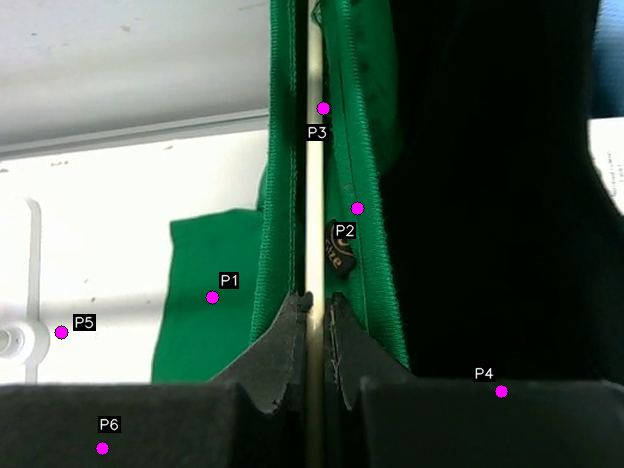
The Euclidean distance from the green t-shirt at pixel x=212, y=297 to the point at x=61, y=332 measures 18.6 cm.
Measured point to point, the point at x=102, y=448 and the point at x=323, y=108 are 12.8 cm apart.
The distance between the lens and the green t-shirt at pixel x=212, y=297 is 55.3 cm.
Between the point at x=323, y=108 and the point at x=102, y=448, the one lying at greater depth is the point at x=323, y=108.
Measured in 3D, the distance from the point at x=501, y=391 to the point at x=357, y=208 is 10.0 cm.
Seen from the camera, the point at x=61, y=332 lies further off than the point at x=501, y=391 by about 52.7 cm.
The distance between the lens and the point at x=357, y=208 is 13.2 cm.
